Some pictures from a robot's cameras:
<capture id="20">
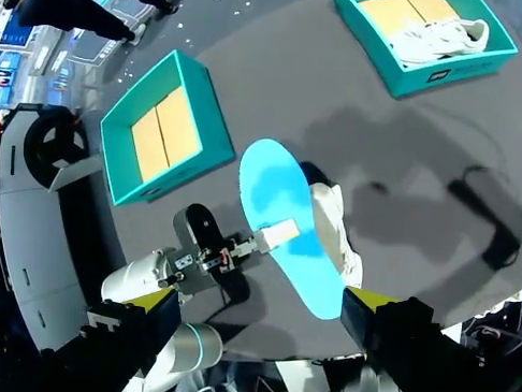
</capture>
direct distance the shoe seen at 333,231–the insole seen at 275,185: 191 millimeters
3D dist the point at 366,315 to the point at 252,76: 587 millimeters
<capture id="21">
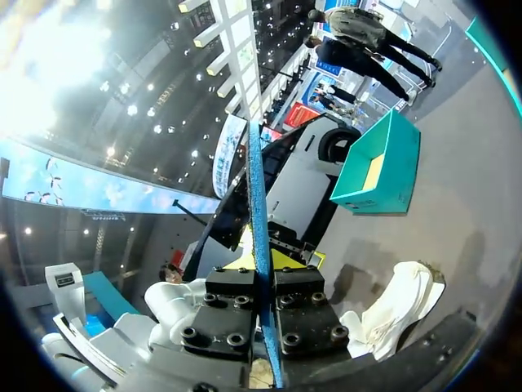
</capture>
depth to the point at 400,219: 377 millimeters
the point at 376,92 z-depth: 3341 millimeters
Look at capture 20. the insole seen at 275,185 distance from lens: 284 millimeters
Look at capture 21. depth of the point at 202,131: 6669 millimeters
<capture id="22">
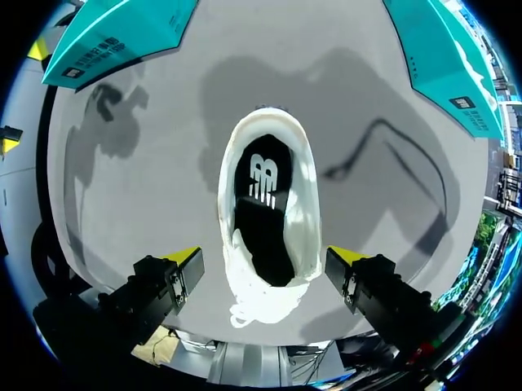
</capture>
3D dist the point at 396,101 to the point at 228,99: 264 millimeters
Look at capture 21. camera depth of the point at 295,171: 2704 millimeters
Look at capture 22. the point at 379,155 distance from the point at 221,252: 279 millimeters
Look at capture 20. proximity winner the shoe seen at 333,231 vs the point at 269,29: the shoe seen at 333,231
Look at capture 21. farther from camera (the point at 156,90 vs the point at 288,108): the point at 288,108
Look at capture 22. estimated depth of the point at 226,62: 192 millimeters
